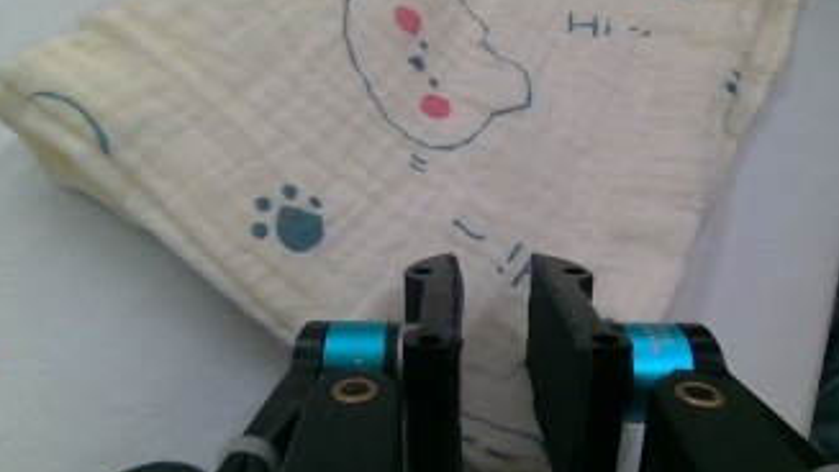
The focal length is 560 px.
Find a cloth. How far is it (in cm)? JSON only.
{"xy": [337, 124], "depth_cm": 11.5}
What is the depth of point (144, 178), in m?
0.093
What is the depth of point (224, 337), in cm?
10.6
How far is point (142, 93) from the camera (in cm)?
9.7
